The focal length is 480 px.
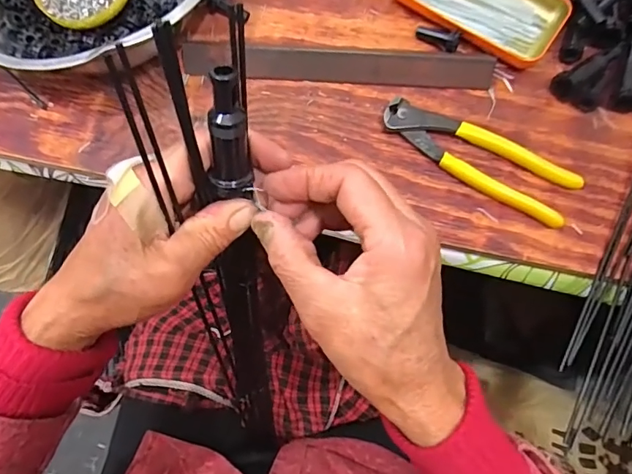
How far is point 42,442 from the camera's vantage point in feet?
0.890

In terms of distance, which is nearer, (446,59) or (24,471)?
(24,471)

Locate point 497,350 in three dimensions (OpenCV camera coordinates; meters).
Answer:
(0.413, 0.260, 1.118)

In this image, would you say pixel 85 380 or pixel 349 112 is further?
pixel 349 112

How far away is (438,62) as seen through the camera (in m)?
0.423

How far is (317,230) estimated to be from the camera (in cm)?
27.1

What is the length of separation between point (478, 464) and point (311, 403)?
27.2 centimetres

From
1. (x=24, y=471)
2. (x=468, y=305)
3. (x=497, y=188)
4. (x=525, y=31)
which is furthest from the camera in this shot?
(x=468, y=305)

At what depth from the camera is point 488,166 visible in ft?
1.365

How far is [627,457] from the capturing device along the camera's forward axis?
19.36 inches

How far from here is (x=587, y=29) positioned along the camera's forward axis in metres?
0.432

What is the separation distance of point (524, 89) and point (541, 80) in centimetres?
1.6

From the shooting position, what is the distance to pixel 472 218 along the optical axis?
1.315ft

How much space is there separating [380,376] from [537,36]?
369mm

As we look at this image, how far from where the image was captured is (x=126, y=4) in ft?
1.331

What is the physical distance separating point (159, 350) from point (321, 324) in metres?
0.365

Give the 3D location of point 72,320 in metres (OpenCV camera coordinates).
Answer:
(-0.121, 0.042, 0.229)

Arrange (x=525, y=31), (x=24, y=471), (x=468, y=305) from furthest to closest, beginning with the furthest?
(x=468, y=305) → (x=525, y=31) → (x=24, y=471)

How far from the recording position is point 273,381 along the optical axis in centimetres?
49.4

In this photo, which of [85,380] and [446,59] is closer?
[85,380]

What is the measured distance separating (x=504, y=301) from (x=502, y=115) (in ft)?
2.620

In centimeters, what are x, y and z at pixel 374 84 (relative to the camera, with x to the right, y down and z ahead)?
(5.1, -13.5, 42.5)

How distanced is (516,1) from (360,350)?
0.392 meters
